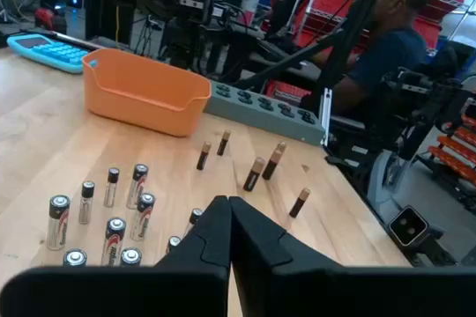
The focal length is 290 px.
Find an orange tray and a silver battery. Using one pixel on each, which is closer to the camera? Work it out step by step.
Orange tray: at (161, 87), depth ≈ 55.0 cm
Silver battery: at (140, 170), depth ≈ 28.7 cm
Depths: 28.7 < 55.0
Closer to the camera: silver battery
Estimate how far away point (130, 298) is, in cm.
3.5
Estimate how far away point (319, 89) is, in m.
0.74
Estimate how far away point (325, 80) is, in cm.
72.4
